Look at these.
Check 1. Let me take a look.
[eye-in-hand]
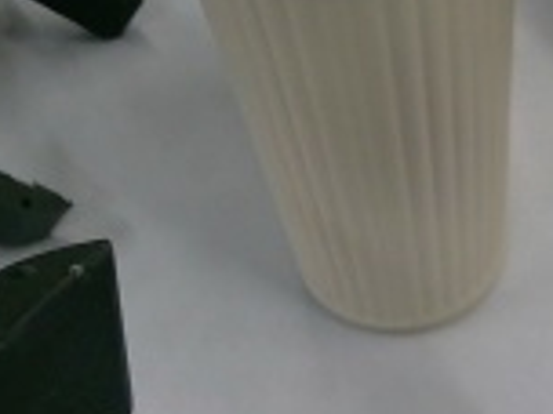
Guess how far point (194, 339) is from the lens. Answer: roughly 211 millimetres
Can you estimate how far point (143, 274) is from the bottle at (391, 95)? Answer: roughly 110 millimetres
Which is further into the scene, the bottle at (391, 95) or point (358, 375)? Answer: point (358, 375)
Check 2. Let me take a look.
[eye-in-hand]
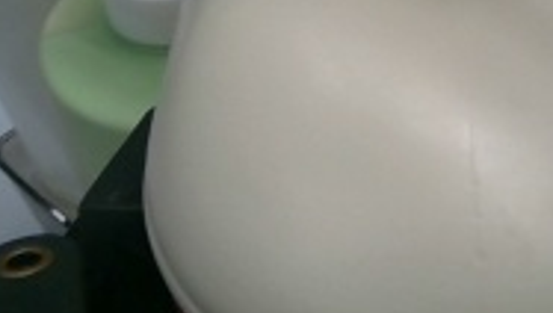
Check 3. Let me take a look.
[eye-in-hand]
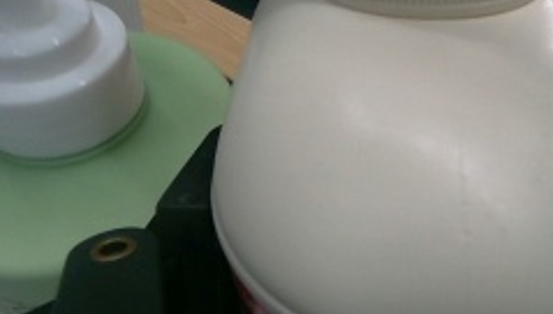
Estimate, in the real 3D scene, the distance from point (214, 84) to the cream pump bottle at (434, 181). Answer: roughly 93 millimetres
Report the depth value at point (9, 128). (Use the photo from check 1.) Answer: roughly 270 millimetres
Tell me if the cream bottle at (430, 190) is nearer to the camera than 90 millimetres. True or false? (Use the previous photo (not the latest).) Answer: true
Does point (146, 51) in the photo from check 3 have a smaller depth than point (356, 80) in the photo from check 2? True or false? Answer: false
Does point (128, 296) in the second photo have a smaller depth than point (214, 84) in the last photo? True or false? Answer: true
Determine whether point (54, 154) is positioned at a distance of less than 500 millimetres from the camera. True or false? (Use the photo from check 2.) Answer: true
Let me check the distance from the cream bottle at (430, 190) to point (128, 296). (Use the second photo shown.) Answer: roughly 40 millimetres
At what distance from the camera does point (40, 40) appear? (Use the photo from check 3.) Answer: roughly 105 millimetres
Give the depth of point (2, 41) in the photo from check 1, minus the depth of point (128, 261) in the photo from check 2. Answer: 218 millimetres
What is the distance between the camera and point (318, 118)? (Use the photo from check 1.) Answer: roughly 146 millimetres
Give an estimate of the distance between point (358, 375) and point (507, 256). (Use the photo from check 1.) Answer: roughly 50 millimetres
